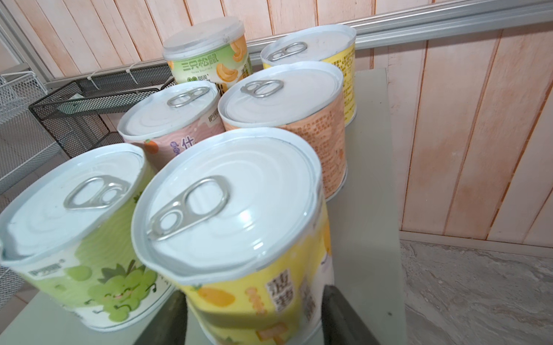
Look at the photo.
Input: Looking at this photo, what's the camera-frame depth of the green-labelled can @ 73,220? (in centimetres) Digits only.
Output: 10.0
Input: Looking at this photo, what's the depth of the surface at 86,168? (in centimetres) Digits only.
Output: 13.1
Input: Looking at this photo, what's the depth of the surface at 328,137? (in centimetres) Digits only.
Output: 13.7
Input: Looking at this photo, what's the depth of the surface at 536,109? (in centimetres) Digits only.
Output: 37.4
